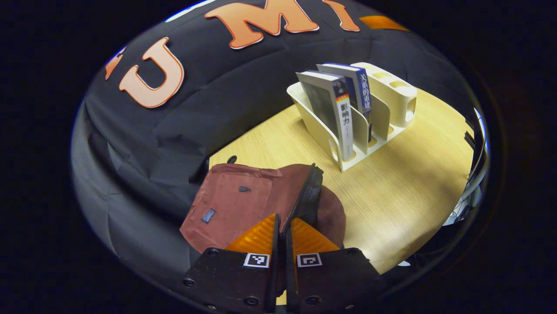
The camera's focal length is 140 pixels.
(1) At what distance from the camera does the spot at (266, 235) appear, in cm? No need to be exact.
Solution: 10 cm.
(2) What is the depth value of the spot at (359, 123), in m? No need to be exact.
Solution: 0.27 m.
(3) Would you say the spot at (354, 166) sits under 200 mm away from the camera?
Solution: No.
